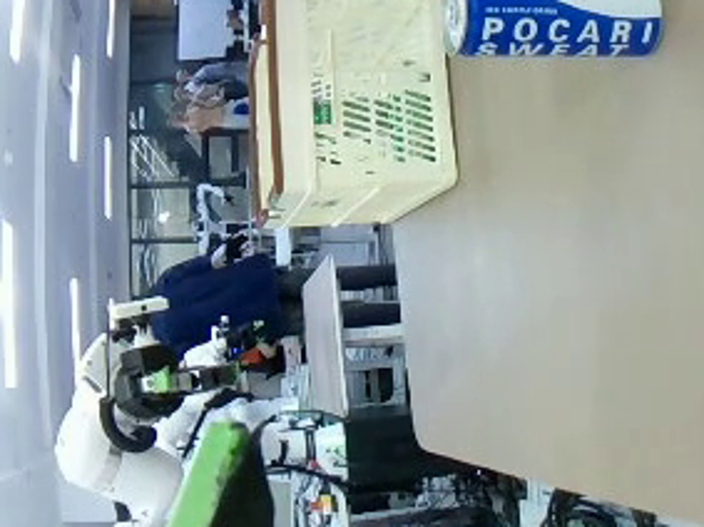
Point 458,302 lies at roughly 101.9 cm from the camera.
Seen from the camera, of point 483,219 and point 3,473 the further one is point 3,473.
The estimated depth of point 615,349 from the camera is 62.3 cm.
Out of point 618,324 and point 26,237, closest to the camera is point 618,324.
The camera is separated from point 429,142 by 96.6 cm.
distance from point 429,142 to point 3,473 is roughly 452.7 cm
